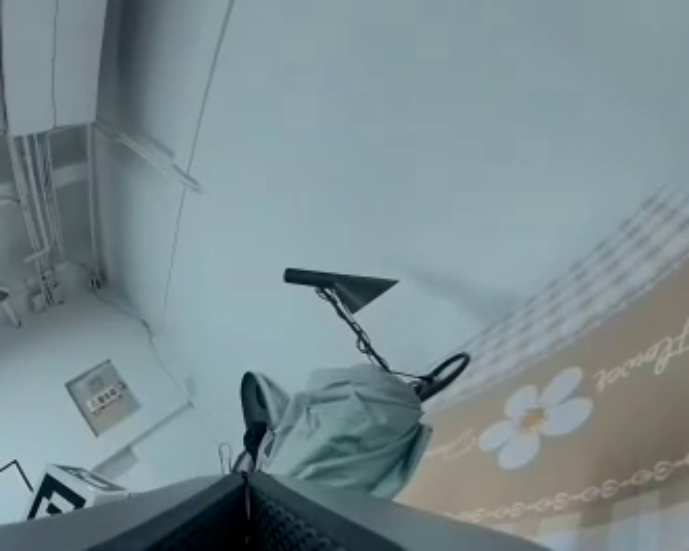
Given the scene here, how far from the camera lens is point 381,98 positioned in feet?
2.799

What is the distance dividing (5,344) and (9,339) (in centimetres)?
5.1

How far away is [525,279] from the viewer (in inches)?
32.49

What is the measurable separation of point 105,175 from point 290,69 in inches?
64.99

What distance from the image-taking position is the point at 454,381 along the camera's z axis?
2.331 feet

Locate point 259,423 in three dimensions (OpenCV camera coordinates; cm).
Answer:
(-39.5, 73.0, 140.3)

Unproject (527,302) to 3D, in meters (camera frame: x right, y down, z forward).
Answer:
(0.450, 0.056, 0.764)

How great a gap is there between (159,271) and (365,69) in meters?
1.710

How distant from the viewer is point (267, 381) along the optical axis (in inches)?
63.44

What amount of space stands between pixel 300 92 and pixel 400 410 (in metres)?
1.035

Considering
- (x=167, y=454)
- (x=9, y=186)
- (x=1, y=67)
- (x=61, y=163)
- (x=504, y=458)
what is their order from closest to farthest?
(x=504, y=458)
(x=1, y=67)
(x=9, y=186)
(x=61, y=163)
(x=167, y=454)

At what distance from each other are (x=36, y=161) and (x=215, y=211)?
1.290 m

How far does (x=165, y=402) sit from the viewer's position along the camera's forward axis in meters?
2.091

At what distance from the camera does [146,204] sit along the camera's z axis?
162.1 cm

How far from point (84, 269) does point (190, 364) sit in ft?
4.422

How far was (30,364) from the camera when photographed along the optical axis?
1581 millimetres

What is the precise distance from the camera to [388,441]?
16.5cm

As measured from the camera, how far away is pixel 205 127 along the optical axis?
1200 millimetres

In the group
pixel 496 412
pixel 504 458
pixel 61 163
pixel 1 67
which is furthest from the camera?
pixel 61 163

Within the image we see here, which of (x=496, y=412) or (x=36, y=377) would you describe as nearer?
(x=496, y=412)

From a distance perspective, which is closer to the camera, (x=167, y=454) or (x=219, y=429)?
(x=167, y=454)

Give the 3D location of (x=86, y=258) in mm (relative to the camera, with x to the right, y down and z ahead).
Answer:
(-2169, -212, 2115)

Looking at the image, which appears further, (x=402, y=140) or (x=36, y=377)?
(x=36, y=377)
